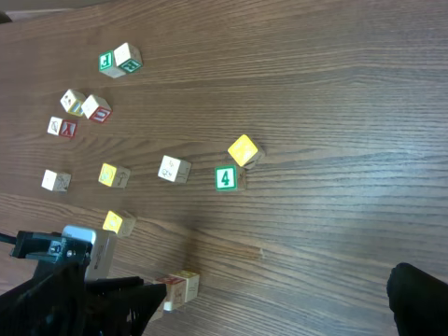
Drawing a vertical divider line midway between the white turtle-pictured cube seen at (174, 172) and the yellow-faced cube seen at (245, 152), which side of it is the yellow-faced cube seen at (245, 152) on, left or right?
Right.
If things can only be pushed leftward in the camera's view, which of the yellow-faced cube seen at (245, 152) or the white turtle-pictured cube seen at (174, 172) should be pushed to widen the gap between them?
The white turtle-pictured cube.
